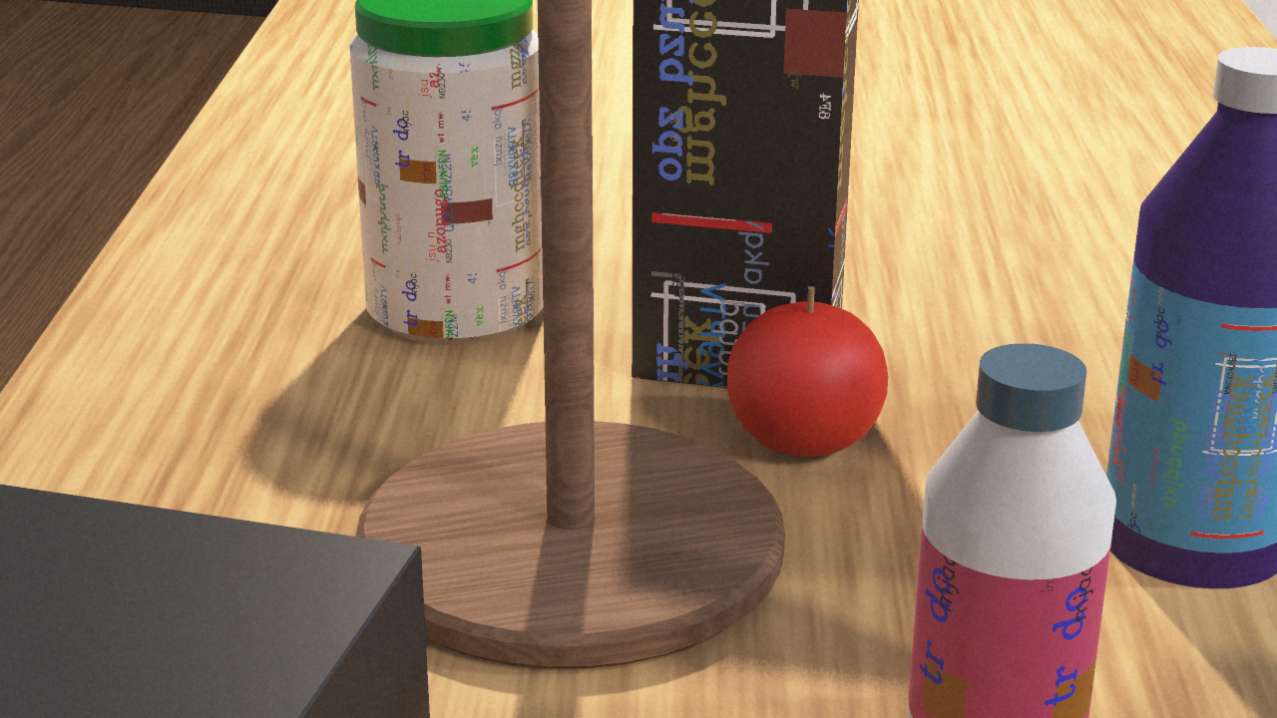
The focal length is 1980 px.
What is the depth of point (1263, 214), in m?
0.645
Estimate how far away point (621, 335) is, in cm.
88.5
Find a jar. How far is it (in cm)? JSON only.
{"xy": [448, 166], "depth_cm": 83.3}
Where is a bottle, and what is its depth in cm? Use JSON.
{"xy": [1014, 549], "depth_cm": 55.6}
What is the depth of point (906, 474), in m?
0.774
